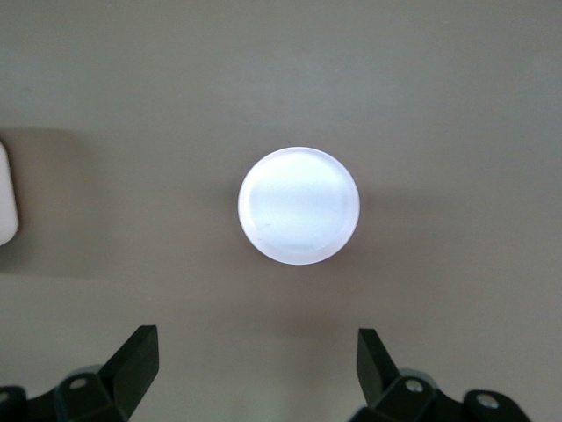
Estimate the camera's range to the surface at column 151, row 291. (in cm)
59.5
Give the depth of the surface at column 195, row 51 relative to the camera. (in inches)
19.7
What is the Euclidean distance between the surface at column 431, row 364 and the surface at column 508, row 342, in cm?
12.9
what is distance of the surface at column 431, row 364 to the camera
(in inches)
22.8
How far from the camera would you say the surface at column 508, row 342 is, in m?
0.557
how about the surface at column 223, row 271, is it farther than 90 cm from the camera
No.
